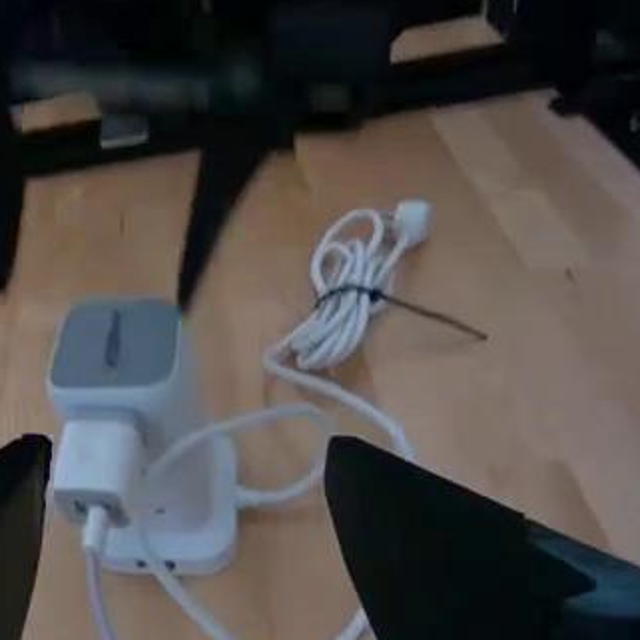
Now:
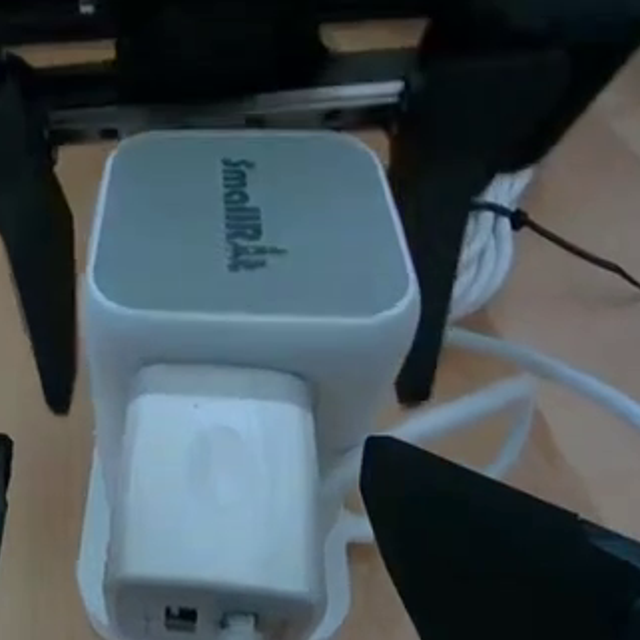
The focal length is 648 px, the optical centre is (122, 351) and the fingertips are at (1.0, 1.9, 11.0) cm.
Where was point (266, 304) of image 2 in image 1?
[117, 381]
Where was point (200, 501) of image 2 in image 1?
[85, 464]
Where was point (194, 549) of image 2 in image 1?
[79, 477]
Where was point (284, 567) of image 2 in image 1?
[111, 482]
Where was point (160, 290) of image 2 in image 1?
[74, 382]
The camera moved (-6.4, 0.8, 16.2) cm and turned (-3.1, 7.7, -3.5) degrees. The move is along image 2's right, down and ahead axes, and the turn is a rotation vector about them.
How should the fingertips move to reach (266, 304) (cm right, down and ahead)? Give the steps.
Same point in image 1: (117, 381)
Lens distortion: small
Corrected for the turn = (117, 381) rotated by (3.1, -7.7, 3.5) degrees = (29, 343)
Disparity in x = 29 - 266 = -237 px
Pixels from centre = 29 - 122 = -93 px
Depth = (focal length * move right - pixels from centre * move ahead) / disparity = (648 * (-6.4) - (-93) * 16.2) / (-237) = (-4147.2 - (-1506.6)) / (-237) = -2640.6 / (-237) = 11.1 cm
Right of the camera = (x - centre x) * depth / focal length = (266 - 122) * 11.1 / 648 = 2.5 cm
Down from the camera = (y - centre y) * depth / focal length = (304 - 351) * 11.1 / 648 = -0.8 cm
From the fingertips = (right, down, depth) - fingertips = (2.5, -0.8, 11.1) - (1.0, 1.9, 11.0) = (1.5, -2.7, 0.1) cm
Between the fingers? no
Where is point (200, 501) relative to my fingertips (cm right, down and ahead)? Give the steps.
Same point in image 1: (85, 464)
Lens distortion: small
Corrected for the turn = (85, 464) rotated by (3.1, -7.7, 3.5) degrees = (-9, 425)
Disparity in x = -9 - 200 = -209 px
Pixels from centre = -9 - 122 = -131 px
Depth = (focal length * move right - pixels from centre * move ahead) / disparity = (648 * (-6.4) - (-131) * 16.2) / (-209) = (-4147.2 - (-2122.2)) / (-209) = -2025 / (-209) = 9.7 cm
Right of the camera = (x - centre x) * depth / focal length = (200 - 122) * 9.7 / 648 = 1.2 cm
Down from the camera = (y - centre y) * depth / focal length = (501 - 351) * 9.7 / 648 = 2.2 cm
From the fingertips = (right, down, depth) - fingertips = (1.2, 2.2, 9.7) - (1.0, 1.9, 11.0) = (0.2, 0.3, -1.3) cm
Between the fingers? yes
